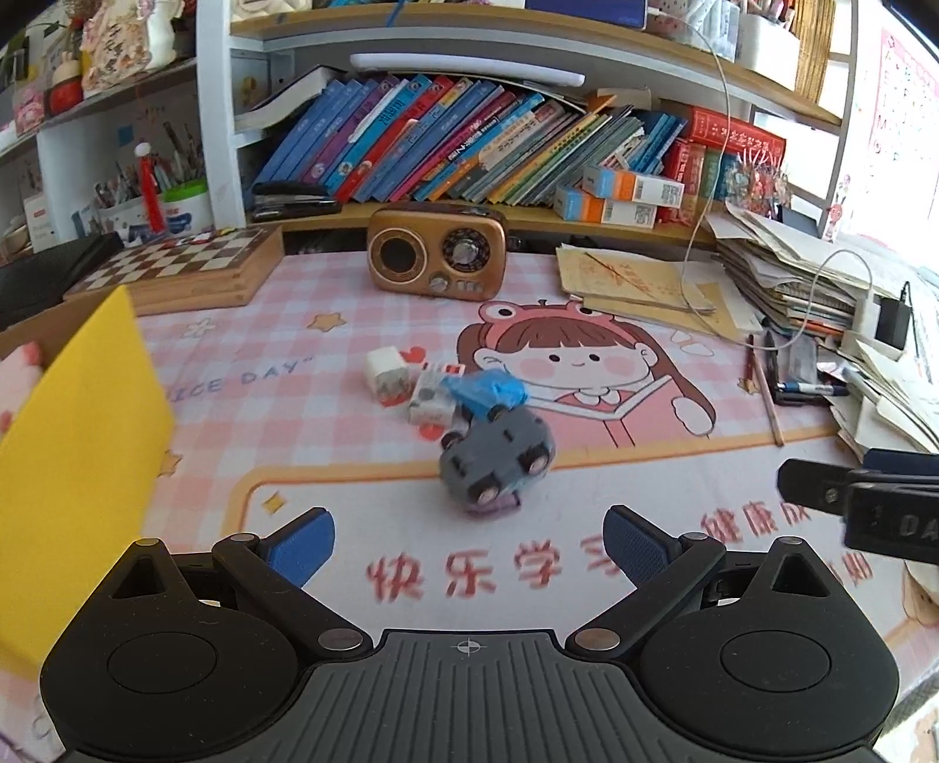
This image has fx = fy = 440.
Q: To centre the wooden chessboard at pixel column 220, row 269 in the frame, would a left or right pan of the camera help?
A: left
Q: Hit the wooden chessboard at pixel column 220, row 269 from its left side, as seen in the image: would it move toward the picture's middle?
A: yes
